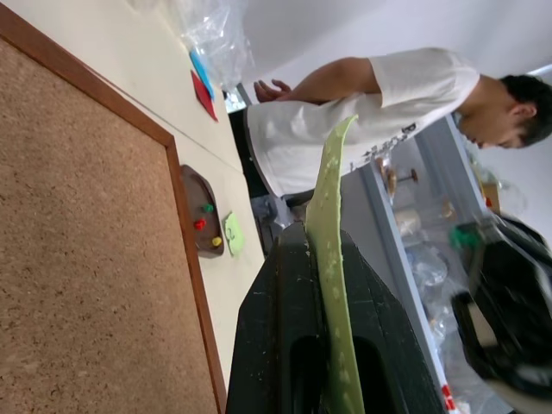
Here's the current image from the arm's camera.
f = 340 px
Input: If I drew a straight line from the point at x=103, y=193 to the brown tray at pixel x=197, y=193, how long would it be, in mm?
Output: 164
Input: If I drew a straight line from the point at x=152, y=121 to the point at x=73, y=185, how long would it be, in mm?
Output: 128
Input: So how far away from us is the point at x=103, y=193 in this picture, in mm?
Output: 192
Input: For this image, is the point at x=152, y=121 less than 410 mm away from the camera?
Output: yes
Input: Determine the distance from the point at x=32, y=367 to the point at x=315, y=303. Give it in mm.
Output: 121
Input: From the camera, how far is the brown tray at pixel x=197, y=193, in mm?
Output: 355
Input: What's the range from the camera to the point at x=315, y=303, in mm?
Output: 63
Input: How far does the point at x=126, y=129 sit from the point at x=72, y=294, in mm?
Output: 131
